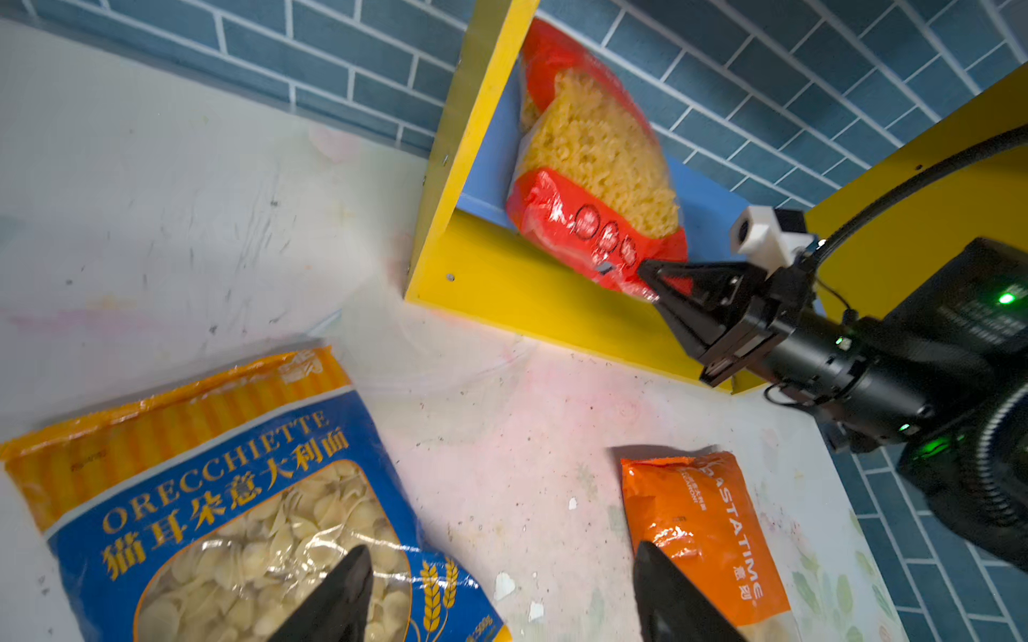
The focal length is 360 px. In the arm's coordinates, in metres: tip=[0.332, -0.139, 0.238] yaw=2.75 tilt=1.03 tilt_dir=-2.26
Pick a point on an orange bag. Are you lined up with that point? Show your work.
Orange bag: at (690, 511)
Going straight down, the gripper lands at: (362, 561)
Gap right in the picture ~ 0.310 m
Gap up in the picture ~ 0.039 m
Picture right, in the arm's axes = (cos(yaw), sin(yaw)) = (cos(2.75), sin(2.75)) = (-0.924, 0.382)
Picture up, in the arm's axes = (-sin(yaw), cos(yaw)) = (-0.382, -0.924)
Move = gap right * picture right + gap up * picture up = 0.310 * (-0.924, 0.382) + 0.039 * (-0.382, -0.924) = (-0.301, 0.082) m
New position = tip + move = (0.332, -0.139) + (-0.301, 0.082) = (0.031, -0.057) m
Distance to move = sqrt((-0.301)**2 + 0.082**2) = 0.312 m
Lined up (within 0.02 m)? 0.312 >= 0.02, so no
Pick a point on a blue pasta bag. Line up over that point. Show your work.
Blue pasta bag: at (201, 498)
Going straight down, the gripper lands at: (362, 561)
Gap right in the picture ~ -0.101 m
Gap up in the picture ~ 0.031 m
Picture right, in the arm's axes = (cos(yaw), sin(yaw)) = (cos(2.75), sin(2.75)) = (-0.924, 0.382)
Picture up, in the arm's axes = (-sin(yaw), cos(yaw)) = (-0.382, -0.924)
Move = gap right * picture right + gap up * picture up = -0.101 * (-0.924, 0.382) + 0.031 * (-0.382, -0.924) = (0.081, -0.067) m
New position = tip + move = (0.332, -0.139) + (0.081, -0.067) = (0.413, -0.206) m
Distance to move = sqrt(0.081**2 + (-0.067)**2) = 0.105 m
Already lined up (within 0.02 m)? 0.105 >= 0.02, so no
